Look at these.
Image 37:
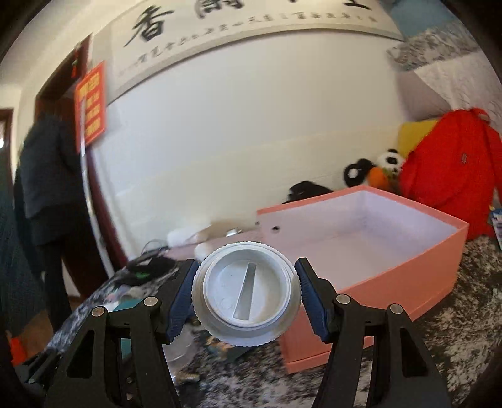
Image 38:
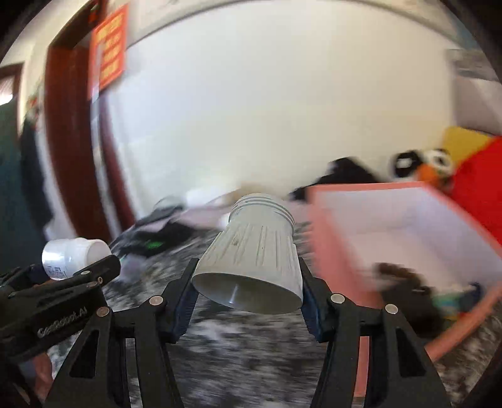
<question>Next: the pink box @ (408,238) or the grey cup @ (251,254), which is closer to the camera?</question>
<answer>grey cup</answer>
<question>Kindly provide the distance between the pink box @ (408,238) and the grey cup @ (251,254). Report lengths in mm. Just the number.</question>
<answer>456</answer>
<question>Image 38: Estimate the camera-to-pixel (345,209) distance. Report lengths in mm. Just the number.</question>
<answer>362</answer>
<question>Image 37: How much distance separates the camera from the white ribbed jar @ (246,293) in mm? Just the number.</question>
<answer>101</answer>
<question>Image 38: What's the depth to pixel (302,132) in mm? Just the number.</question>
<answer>600</answer>
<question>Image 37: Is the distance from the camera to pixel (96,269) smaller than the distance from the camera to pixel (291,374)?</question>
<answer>Nope</answer>
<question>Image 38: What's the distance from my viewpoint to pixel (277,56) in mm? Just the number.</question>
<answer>490</answer>
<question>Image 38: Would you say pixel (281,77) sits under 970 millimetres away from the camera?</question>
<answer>Yep</answer>
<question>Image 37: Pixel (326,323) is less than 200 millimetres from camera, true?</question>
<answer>Yep</answer>
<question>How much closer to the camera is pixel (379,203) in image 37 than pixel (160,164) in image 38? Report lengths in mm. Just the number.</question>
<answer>343</answer>
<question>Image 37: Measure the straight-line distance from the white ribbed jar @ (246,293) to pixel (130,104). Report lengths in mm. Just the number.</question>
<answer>1018</answer>
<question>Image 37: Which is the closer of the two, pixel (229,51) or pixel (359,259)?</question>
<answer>pixel (359,259)</answer>
